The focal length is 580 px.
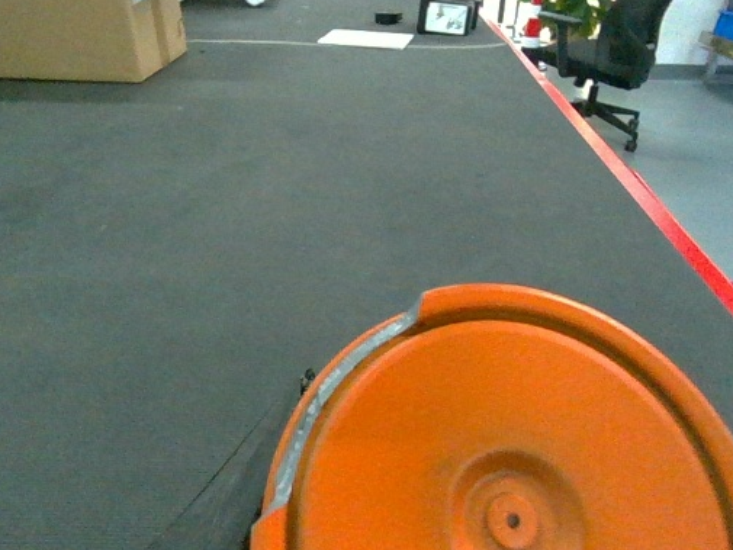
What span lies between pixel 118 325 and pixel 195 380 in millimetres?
103

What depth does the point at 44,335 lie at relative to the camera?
482mm

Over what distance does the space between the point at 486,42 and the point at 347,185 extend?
0.886 meters

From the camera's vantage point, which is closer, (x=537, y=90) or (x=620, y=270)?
(x=620, y=270)

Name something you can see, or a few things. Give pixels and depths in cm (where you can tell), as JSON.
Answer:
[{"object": "black office chair", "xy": [623, 9]}, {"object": "round orange cap", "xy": [521, 468], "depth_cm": 7.1}]

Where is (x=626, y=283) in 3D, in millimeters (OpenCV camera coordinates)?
(255, 9, 569)

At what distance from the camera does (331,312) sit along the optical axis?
51.6 cm

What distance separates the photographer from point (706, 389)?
0.449 m

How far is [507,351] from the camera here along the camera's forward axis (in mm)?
69

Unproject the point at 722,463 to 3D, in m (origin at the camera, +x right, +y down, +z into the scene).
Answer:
(0.040, 0.021, 0.066)

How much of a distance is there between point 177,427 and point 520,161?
0.606 meters

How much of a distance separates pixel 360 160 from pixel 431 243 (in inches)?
9.33

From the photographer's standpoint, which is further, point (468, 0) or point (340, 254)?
point (468, 0)

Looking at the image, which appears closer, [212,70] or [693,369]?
[693,369]

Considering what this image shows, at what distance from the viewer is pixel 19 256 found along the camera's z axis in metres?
0.585

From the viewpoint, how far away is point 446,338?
0.071m

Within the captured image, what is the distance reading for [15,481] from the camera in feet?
1.204

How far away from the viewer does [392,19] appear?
161.0cm
